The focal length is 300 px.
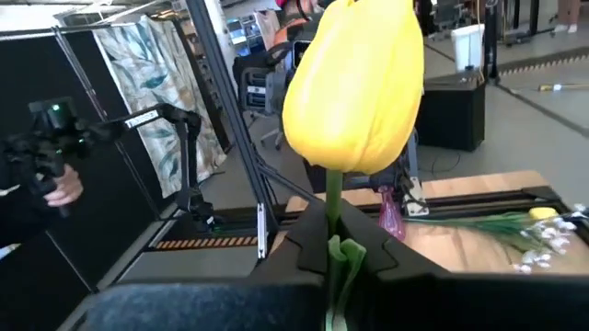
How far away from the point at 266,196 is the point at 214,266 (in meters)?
1.557

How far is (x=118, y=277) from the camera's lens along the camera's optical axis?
2.410 meters

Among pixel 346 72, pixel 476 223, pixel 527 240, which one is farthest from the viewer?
pixel 476 223

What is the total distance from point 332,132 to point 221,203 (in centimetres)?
310.1

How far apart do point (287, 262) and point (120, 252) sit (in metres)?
3.016

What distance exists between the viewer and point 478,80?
252.1 cm

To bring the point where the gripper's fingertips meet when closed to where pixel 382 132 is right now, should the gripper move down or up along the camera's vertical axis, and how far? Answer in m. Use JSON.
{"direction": "up", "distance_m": 0.027}

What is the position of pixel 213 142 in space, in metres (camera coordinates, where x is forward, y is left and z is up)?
(3.935, 1.046, 0.263)

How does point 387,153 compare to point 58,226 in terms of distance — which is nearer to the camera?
point 387,153

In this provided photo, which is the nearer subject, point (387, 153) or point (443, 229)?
point (387, 153)

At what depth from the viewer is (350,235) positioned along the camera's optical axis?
7.6cm

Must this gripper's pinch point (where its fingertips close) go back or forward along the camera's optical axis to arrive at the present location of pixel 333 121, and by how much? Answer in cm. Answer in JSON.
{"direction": "back", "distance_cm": 2.7}

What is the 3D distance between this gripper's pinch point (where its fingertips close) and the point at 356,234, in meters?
0.035

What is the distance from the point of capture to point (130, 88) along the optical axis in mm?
2725

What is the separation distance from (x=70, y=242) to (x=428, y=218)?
2.440 metres

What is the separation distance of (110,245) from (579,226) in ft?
9.462

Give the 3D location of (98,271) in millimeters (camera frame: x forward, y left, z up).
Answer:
(2346, 1545, -866)

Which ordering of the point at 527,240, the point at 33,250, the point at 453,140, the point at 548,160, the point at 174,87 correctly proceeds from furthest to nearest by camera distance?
the point at 174,87 → the point at 453,140 → the point at 548,160 → the point at 33,250 → the point at 527,240

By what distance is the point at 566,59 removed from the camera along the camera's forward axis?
3.872 m

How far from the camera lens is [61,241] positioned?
208.2cm

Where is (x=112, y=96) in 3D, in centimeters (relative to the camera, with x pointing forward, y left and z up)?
(258.1, 157.6, 58.3)

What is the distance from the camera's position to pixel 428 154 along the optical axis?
273.5 centimetres

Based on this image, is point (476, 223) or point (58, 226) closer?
point (476, 223)

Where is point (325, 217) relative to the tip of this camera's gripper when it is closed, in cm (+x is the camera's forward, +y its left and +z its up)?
(-2.2, 0.1, 0.3)

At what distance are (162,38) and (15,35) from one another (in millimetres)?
1323

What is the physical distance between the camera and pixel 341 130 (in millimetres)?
82

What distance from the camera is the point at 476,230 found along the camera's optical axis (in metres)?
0.718
